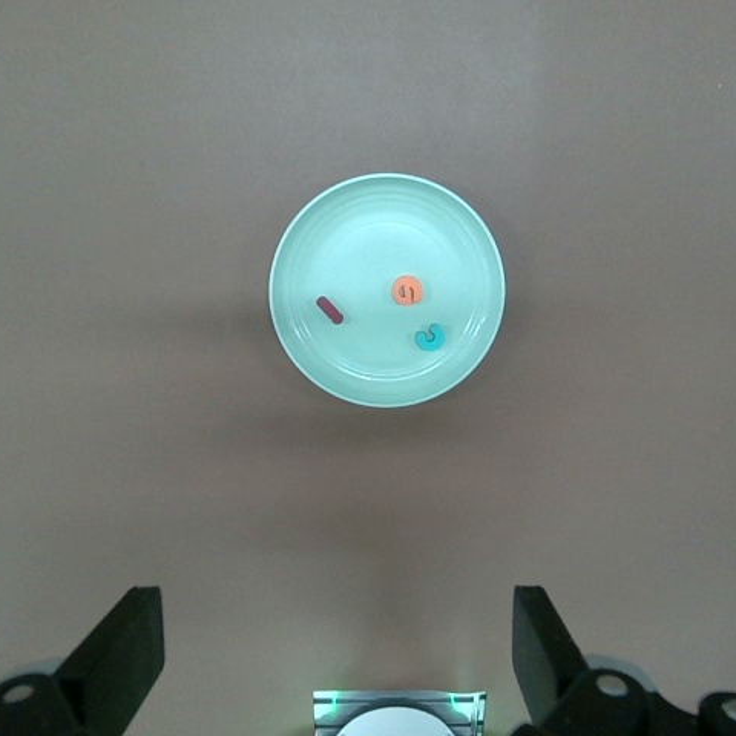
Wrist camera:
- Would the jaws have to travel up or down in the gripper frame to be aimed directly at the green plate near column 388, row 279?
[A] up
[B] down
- A
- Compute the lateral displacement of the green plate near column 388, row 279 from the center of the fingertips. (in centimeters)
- 1.9 cm right
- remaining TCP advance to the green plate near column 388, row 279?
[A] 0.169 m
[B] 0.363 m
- B
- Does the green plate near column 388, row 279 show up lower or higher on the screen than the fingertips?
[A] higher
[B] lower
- A
